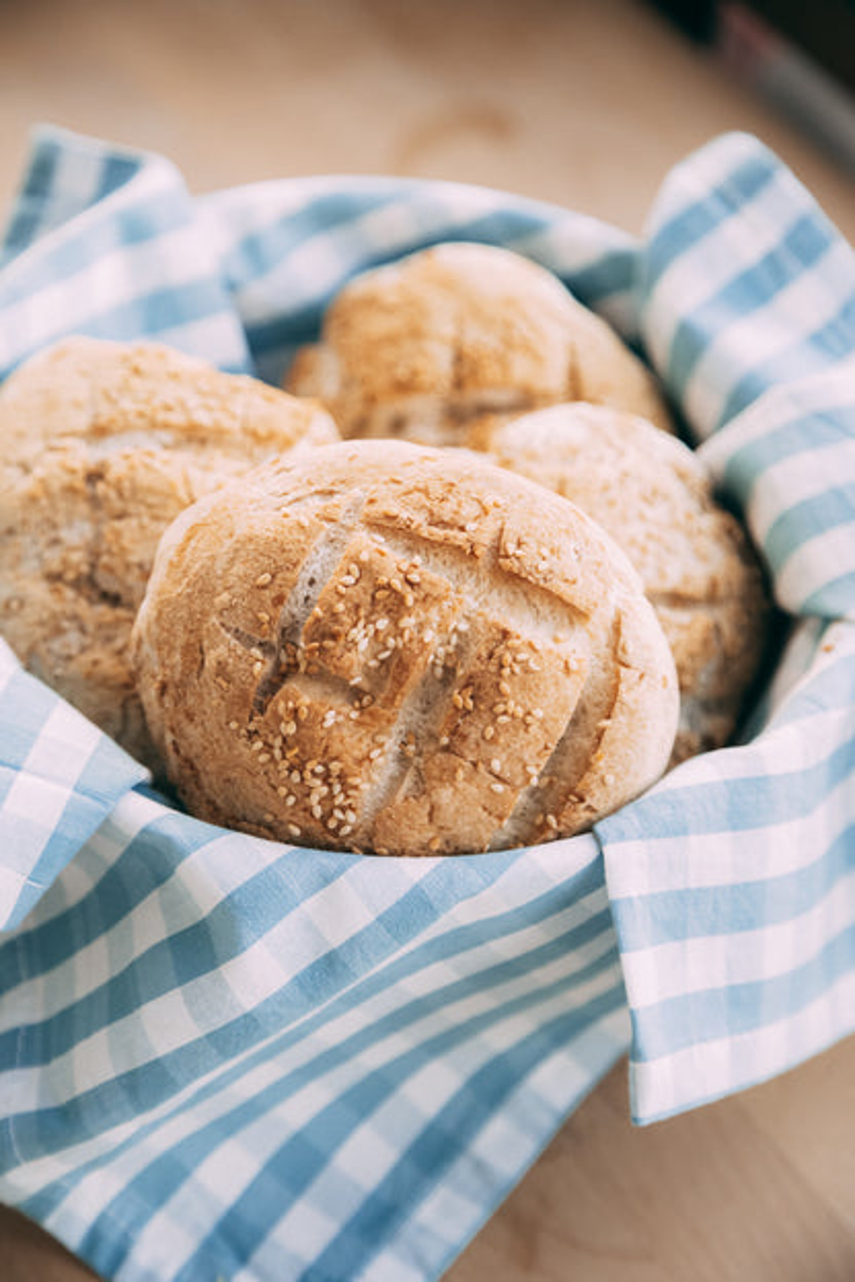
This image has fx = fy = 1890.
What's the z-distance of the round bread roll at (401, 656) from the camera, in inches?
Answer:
14 inches.
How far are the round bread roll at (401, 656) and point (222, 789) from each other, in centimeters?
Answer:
4 centimeters.
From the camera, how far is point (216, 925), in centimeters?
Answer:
35 centimeters.
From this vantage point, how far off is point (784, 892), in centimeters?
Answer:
38 centimeters.
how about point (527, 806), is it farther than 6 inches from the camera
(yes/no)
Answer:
Yes.
